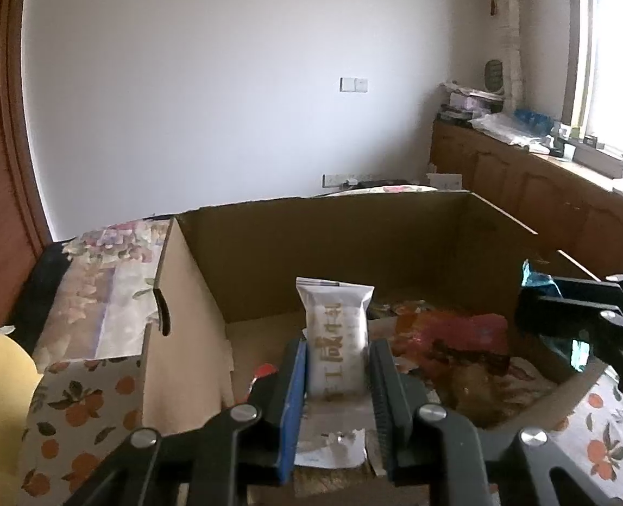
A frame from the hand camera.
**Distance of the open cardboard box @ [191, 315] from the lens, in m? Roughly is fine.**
0.2 m

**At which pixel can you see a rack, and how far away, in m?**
Rack not visible

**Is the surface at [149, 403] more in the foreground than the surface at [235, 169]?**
Yep

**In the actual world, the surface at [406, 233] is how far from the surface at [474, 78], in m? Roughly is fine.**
2.2 m

